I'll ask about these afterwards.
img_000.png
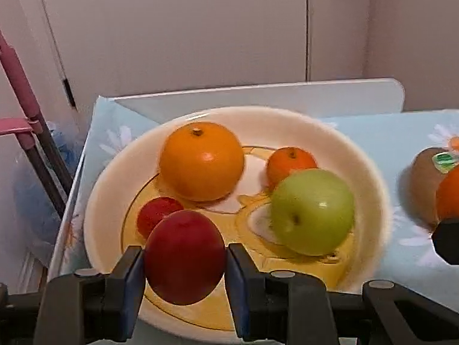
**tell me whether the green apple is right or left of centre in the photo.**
Right.

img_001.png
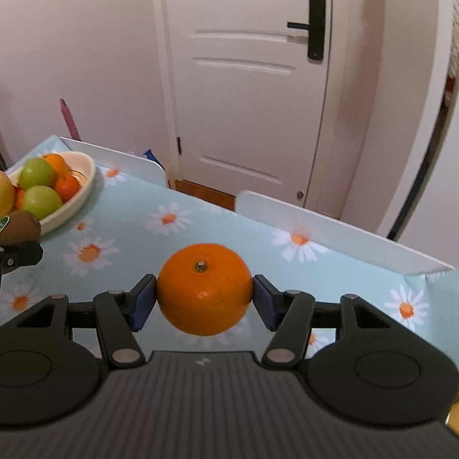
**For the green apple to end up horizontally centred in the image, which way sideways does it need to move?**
Right.

